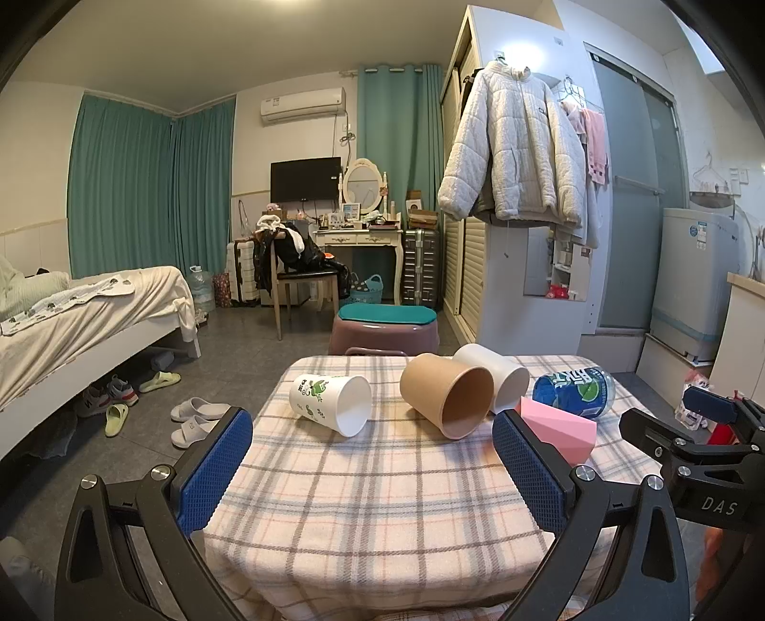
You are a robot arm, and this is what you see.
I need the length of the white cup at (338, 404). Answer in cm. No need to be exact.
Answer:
About 10cm, I think.
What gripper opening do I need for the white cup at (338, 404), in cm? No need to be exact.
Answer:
Something like 6cm.
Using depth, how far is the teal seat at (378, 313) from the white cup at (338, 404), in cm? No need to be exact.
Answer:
About 64cm.
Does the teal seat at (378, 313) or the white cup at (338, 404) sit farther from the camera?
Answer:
My answer is the teal seat.
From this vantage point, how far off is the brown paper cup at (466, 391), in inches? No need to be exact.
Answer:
It's about 14in away.
